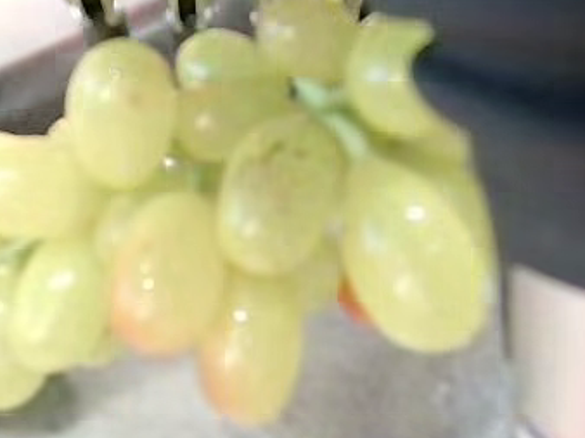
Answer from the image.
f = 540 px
**Question:** For this image, determine the depth of point (248, 217).
**Answer:** Around 96 mm

**Question:** Point (507, 187) — depth?
**Answer:** Around 68 mm

**Question:** Let me know whether point (71, 314) is farther from the camera than 200 mm. Return a boolean.
**Answer:** False

**Question:** How far off is point (71, 314) from point (248, 217)?
**Answer:** Around 43 mm

**Question:** Compute the depth of point (433, 431) in camera coordinates.
**Answer:** Around 483 mm

**Question:** Depth ordering question: point (514, 246) in front of point (111, 334) relative to the camera? Return a boolean.
**Answer:** True

**Question:** I'm wondering how far point (507, 187) is from point (514, 246).
**Answer:** Around 26 mm

**Question:** How far is point (540, 295) from where the picture was taken?
**Answer:** Around 92 mm

